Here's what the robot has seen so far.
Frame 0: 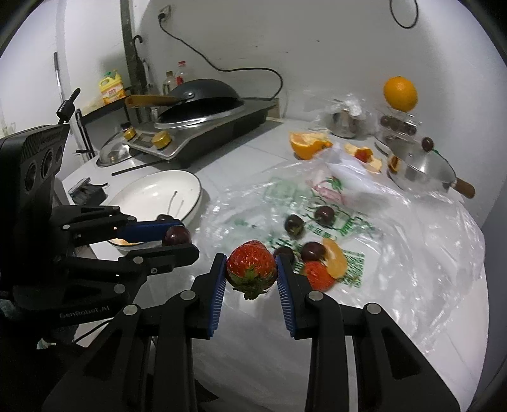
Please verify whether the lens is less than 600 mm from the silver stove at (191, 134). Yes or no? Yes.
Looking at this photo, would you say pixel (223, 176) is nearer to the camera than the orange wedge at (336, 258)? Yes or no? No.
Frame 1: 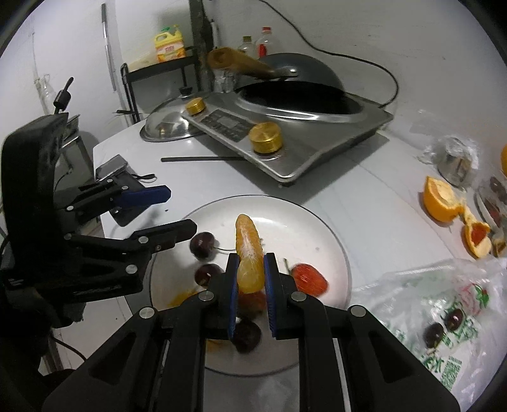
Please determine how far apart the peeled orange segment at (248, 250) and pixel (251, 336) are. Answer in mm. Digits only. 72
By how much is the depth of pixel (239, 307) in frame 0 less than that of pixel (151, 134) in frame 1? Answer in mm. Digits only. 293
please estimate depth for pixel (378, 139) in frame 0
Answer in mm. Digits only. 419
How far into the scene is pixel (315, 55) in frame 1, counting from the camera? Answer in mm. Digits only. 473
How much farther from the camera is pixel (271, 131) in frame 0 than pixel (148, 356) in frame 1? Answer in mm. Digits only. 503
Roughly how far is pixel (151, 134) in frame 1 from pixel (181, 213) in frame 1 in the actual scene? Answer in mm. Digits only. 354
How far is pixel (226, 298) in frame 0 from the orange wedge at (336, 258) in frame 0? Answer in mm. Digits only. 122
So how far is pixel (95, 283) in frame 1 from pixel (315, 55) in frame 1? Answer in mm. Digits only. 738
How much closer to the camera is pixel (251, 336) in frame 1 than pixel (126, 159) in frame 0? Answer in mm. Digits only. 406
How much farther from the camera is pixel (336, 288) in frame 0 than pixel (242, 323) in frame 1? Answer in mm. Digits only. 49
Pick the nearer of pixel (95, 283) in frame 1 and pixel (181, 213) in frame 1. pixel (95, 283) in frame 1
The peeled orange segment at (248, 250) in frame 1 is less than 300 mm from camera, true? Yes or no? Yes.
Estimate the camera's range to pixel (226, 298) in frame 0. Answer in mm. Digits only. 189
